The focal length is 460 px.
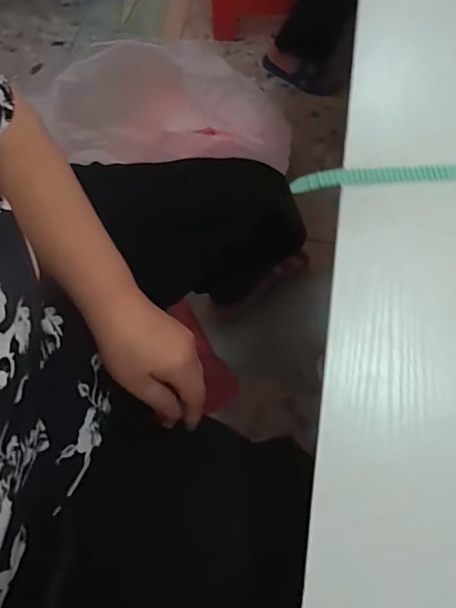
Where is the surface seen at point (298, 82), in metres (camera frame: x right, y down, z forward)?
(0.209, -0.659, 1.224)

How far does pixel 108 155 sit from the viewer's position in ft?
2.077

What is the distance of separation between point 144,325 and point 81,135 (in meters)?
0.357

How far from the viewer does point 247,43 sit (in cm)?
125.6

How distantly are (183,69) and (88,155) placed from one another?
0.308m

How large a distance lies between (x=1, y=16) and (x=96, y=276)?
1400mm

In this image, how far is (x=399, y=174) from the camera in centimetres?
32.9

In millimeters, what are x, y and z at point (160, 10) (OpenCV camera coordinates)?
(-227, -996, 1391)

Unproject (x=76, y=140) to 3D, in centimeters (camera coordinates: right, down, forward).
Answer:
(-20.6, -23.4, 62.1)

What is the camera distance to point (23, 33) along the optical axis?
4.330 ft

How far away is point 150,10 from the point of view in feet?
4.560

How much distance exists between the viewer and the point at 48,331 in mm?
394

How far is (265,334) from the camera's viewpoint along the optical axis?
1.034 m

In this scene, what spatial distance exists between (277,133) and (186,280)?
0.325m

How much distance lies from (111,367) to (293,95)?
3.559ft

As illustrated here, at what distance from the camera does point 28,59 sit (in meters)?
1.291

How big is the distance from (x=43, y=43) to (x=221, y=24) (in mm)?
554

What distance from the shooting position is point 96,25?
135.9cm
